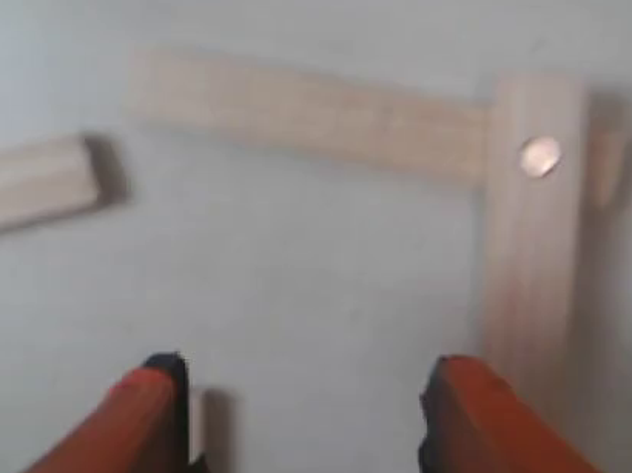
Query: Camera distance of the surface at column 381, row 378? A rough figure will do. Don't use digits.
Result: eighteen centimetres
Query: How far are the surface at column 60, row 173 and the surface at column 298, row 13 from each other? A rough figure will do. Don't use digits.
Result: seven centimetres
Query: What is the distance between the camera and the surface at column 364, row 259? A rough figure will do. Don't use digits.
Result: eighteen centimetres
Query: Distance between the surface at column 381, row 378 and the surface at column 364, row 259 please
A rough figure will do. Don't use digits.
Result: three centimetres
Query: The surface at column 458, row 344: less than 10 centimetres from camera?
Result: no
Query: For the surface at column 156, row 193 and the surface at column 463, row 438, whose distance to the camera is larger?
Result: the surface at column 156, row 193
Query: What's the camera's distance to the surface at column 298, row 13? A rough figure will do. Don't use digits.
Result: seventeen centimetres
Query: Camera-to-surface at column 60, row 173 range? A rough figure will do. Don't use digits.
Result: eighteen centimetres
